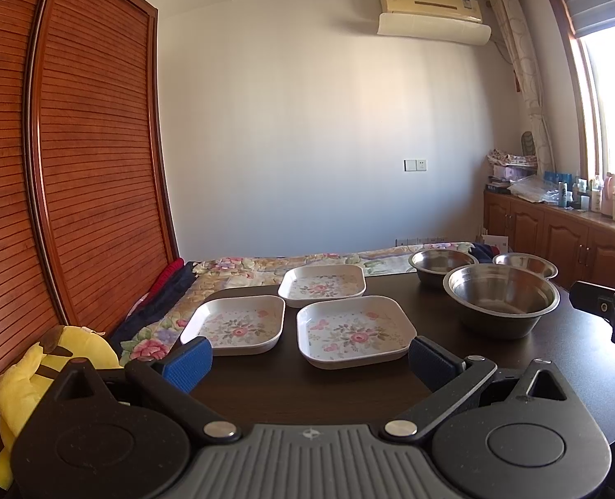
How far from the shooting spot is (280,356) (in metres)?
0.369

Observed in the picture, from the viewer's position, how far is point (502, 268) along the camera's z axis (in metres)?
0.402

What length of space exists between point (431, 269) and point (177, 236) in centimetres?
222.3

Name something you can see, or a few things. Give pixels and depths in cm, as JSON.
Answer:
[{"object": "dark counter", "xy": [310, 386], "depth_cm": 31.0}]

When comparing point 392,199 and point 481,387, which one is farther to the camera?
point 392,199

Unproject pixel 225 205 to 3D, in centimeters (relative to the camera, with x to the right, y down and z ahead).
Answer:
(-62.1, -33.7, 226.7)

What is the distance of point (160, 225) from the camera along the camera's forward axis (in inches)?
49.77

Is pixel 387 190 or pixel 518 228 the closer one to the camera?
pixel 518 228

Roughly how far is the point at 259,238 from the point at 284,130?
0.831 metres

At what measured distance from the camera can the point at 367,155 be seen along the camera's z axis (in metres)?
2.132

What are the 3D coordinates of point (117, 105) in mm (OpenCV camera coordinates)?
(-713, -557, 897)

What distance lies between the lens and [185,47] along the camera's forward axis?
193.1cm

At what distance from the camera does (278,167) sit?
2181 millimetres

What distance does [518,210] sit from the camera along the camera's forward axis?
1676 mm

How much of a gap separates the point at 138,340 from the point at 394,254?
1208 millimetres

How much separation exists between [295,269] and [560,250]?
157.1 centimetres

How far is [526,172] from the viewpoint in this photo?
5.819ft
